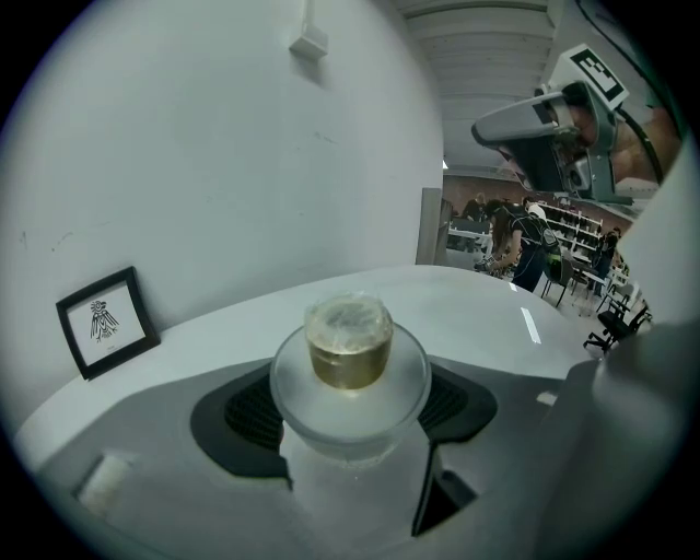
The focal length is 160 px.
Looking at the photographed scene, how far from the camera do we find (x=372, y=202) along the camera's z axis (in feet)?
1.87

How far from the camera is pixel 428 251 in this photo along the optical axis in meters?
1.20

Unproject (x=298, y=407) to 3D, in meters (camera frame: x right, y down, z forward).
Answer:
(-0.026, 0.065, 0.068)

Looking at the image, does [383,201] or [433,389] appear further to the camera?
[383,201]

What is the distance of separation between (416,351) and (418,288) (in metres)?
0.23

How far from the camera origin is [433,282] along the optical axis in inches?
12.84

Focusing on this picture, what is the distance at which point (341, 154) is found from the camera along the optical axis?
15.42 inches

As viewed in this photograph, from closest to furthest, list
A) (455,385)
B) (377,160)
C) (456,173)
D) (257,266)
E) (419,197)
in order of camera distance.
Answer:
(455,385), (257,266), (377,160), (419,197), (456,173)

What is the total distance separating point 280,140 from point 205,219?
0.686 feet

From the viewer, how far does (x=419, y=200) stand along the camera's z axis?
3.461ft

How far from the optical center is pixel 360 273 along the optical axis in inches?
14.93

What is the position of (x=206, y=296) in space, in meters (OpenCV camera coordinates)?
(-0.246, 0.032, 0.228)

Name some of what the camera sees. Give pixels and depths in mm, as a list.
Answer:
- gold cap [348,342]: 72 mm
- small frosted bottle [348,399]: 73 mm

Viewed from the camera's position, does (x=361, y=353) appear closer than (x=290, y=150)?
Yes

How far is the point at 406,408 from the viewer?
6.8cm

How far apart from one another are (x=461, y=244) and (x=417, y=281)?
15.761 feet

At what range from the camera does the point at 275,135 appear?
0.24 m
